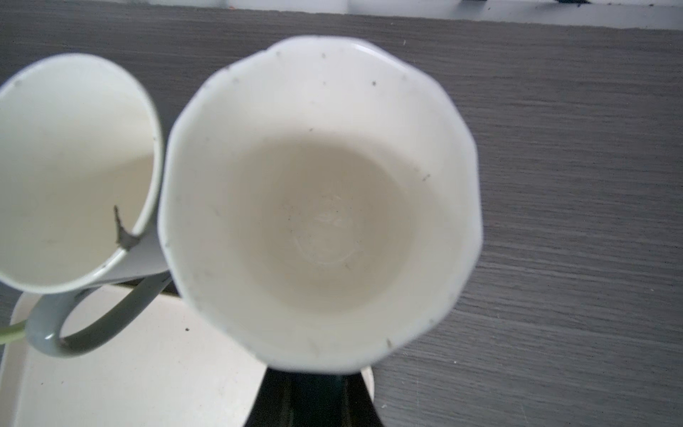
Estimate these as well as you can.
distance from camera to the surface at (472, 324) = 161 mm
viewer distance to the surface at (156, 336) = 178 mm
foreground pick, the surface at (307, 20) vs the surface at (224, 362) = the surface at (224, 362)
distance from camera to the surface at (167, 70) = 205 mm
depth of the surface at (403, 40) = 188 mm
Euclidean the surface at (224, 362)–the surface at (203, 359) = 16 mm
